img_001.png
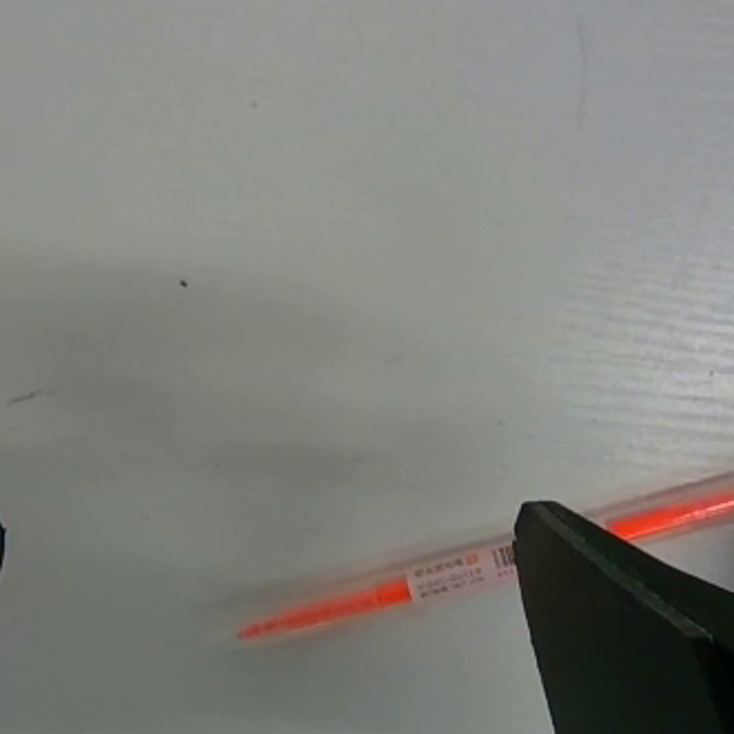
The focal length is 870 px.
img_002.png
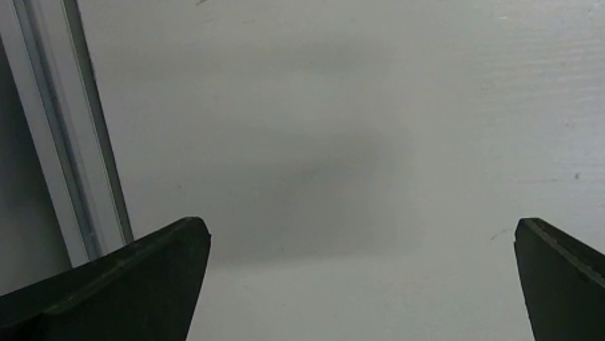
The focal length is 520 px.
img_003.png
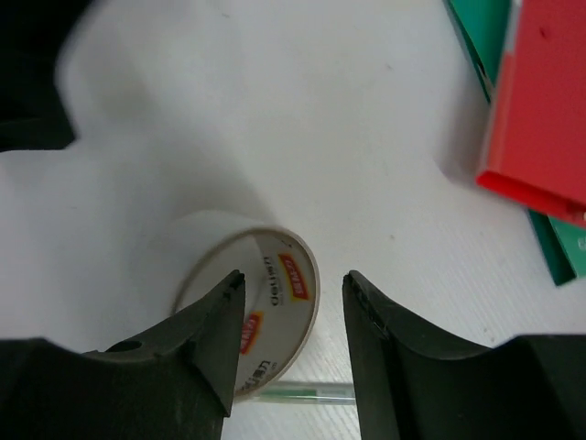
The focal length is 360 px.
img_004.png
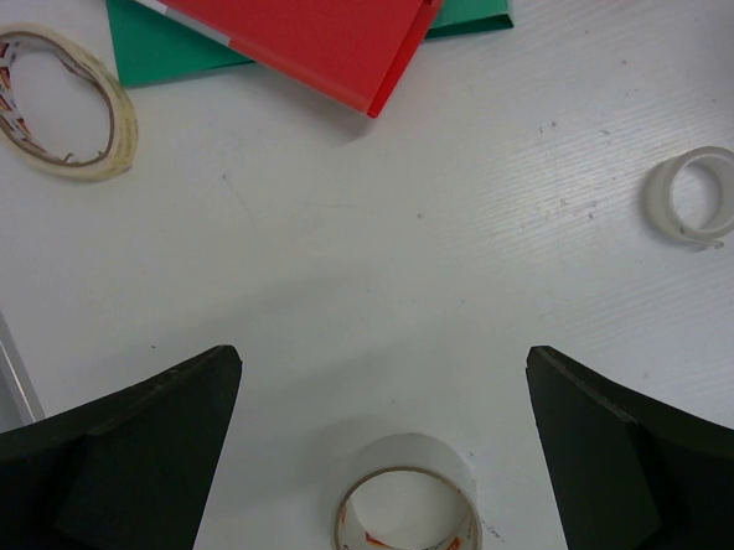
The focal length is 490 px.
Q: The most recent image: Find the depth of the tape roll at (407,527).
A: 31.4 centimeters
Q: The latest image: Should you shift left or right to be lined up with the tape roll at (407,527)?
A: Right
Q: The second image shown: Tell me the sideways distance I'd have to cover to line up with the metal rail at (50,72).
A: Left: 13.2 centimeters
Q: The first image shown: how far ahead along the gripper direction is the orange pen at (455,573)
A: 2.5 centimeters
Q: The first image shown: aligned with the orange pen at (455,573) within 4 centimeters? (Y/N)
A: N
